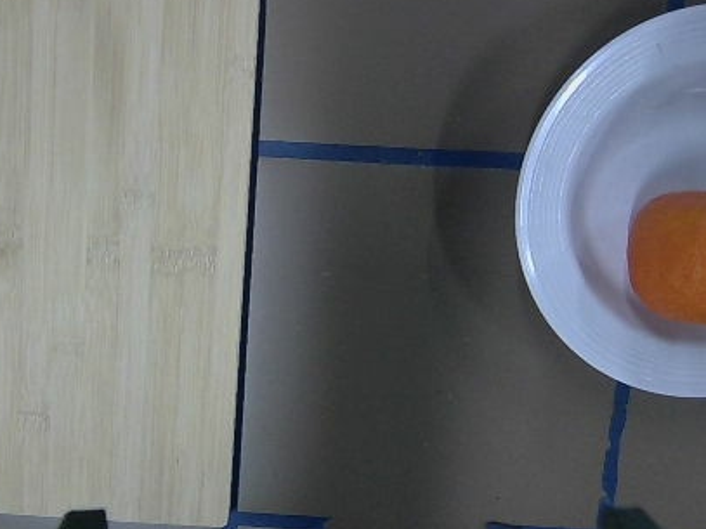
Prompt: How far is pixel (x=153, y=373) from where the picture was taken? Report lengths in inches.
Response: 19 inches

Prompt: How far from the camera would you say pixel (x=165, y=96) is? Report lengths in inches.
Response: 18 inches

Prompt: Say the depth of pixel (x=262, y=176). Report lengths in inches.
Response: 19 inches

